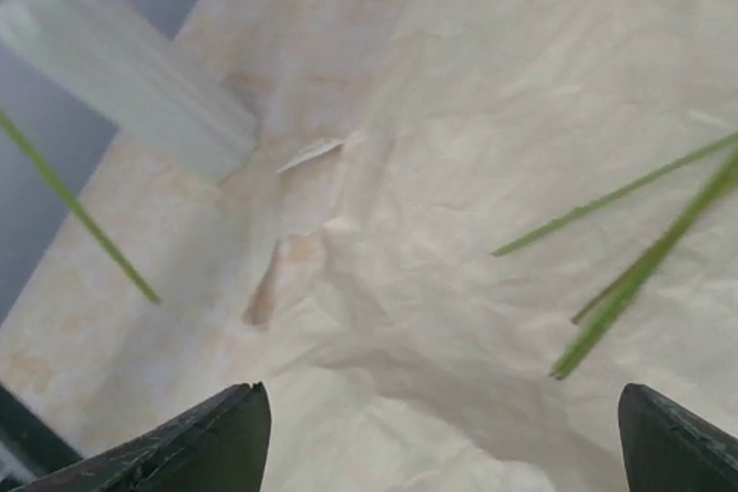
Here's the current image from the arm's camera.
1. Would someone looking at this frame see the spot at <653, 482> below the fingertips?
yes
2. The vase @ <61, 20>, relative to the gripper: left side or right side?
left
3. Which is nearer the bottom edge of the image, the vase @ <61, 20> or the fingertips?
the fingertips
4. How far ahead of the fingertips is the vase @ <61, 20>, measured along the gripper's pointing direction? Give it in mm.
350 mm
